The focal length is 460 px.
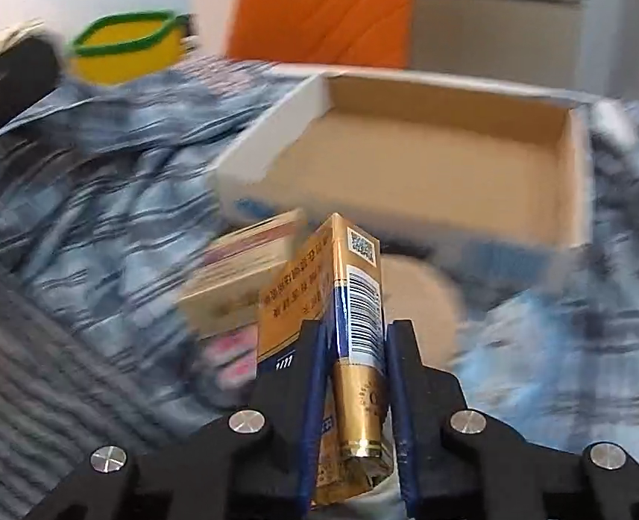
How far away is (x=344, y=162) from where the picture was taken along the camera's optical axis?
0.363 m

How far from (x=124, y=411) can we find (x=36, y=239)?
210 mm

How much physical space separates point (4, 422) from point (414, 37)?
114.5cm

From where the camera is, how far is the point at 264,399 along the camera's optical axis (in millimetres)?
90

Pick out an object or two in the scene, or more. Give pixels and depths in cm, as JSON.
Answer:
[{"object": "plaid shirt", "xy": [118, 204], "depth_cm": 32.1}, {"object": "striped grey cloth", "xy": [73, 383], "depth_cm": 18.9}]

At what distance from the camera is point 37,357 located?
19.8cm

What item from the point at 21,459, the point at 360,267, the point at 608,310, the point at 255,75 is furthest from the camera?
the point at 255,75

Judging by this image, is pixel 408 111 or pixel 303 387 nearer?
pixel 303 387

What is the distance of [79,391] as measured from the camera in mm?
185

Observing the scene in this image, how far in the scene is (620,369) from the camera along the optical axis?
197 mm

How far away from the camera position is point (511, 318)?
20.0 cm

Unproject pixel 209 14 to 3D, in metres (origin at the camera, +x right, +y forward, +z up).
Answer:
(-0.488, 1.705, 1.024)

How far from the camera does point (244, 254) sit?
0.745 feet

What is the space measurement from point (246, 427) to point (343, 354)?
0.037 metres

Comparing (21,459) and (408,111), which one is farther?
(408,111)

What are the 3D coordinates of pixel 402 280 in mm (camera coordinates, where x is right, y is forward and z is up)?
(39, 215, -10)

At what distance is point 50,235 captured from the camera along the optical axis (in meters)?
0.317

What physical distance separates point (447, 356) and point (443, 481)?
4.60 inches
